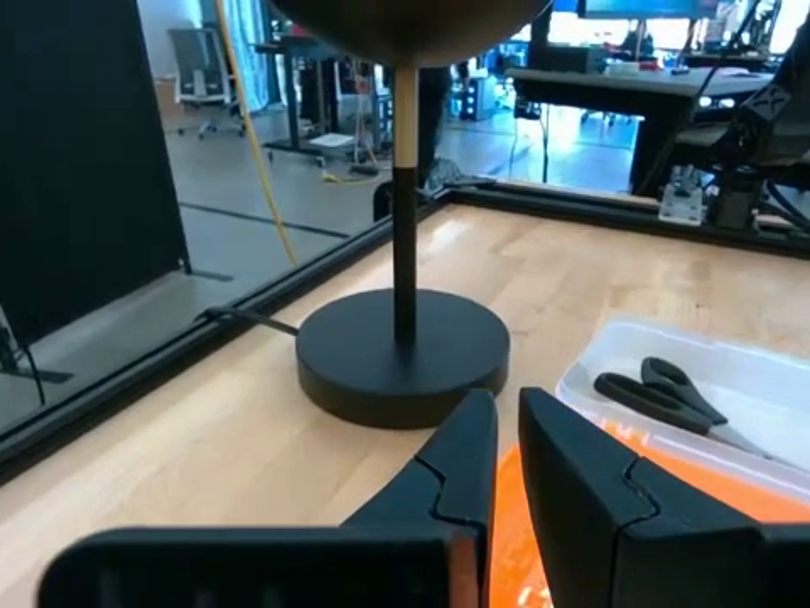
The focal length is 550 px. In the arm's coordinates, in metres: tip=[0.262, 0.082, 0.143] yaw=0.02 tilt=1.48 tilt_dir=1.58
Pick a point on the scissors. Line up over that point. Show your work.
Scissors: at (667, 397)
Where the gripper would land: below the image
Offset right in the image: about 0.134 m
Offset up in the image: about 0.201 m
Image right, in the arm's axes = (cos(yaw), sin(yaw)) = (cos(0.02), sin(0.02)) = (1.000, 0.020)
Image up, in the arm's axes = (-sin(yaw), cos(yaw)) = (-0.020, 1.000)
Move = offset right * image right + offset up * image up = 0.134 * (1.000, 0.020) + 0.201 * (-0.020, 1.000) = (0.130, 0.204) m
Target = tip + move = (0.262, 0.082) + (0.130, 0.204) = (0.392, 0.286) m
Distance to move = sqrt(0.130^2 + 0.204^2) = 0.242 m
Lined up to begin with (within 0.02 m)? 0.242 >= 0.02, so no
